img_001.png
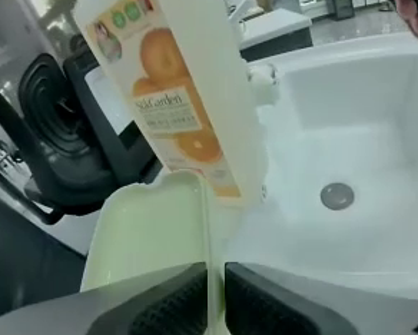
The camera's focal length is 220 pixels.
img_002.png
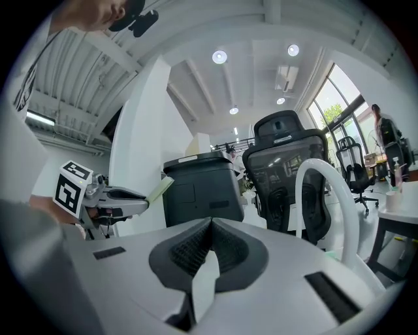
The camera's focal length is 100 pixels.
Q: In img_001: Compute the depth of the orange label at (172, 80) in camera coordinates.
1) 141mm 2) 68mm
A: 1) 141mm
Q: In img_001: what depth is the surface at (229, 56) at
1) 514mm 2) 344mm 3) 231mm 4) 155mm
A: 4) 155mm
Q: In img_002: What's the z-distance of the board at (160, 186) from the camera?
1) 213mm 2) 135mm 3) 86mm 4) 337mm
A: 1) 213mm
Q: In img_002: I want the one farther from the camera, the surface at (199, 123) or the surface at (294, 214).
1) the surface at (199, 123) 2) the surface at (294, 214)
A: 1) the surface at (199, 123)
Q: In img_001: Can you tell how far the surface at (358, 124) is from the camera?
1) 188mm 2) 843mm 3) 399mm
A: 3) 399mm
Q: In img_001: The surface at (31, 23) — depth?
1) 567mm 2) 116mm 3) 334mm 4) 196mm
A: 3) 334mm
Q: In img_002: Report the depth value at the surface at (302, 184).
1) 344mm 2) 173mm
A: 2) 173mm
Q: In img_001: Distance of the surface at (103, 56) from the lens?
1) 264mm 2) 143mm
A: 2) 143mm
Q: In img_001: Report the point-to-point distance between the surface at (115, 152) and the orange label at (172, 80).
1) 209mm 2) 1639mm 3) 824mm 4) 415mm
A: 4) 415mm
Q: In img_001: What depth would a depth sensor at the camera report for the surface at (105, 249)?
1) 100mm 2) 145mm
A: 2) 145mm
